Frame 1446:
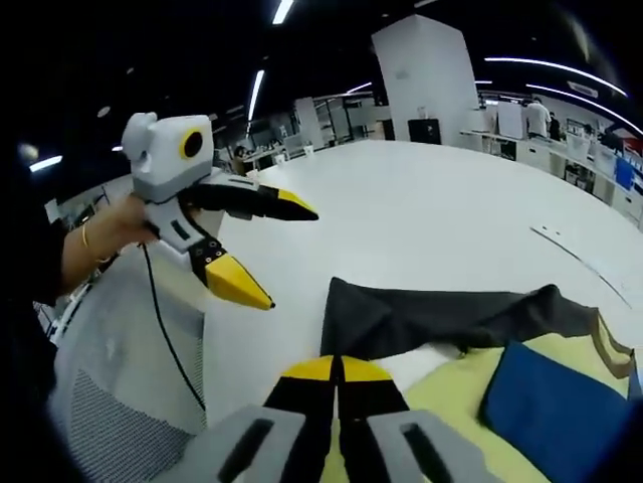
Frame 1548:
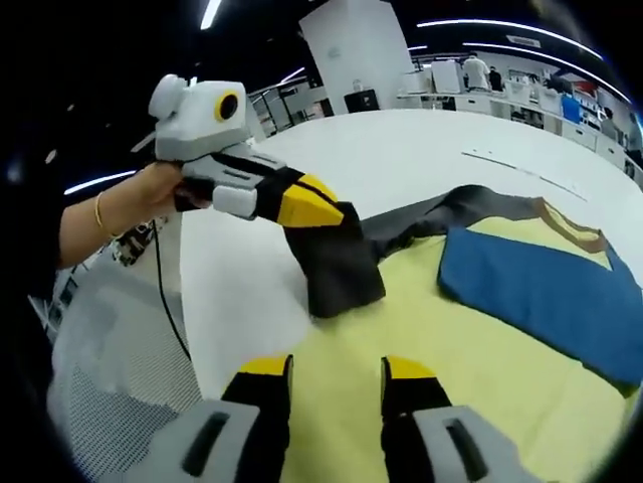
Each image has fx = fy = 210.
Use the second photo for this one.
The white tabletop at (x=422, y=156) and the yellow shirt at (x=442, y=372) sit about 388 millimeters from each other.
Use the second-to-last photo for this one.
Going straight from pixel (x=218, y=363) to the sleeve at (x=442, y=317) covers 264 millimeters.
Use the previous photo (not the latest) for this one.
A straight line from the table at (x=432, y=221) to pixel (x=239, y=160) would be 5210 millimeters long.
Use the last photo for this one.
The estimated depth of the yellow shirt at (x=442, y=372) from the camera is 118 millimeters.
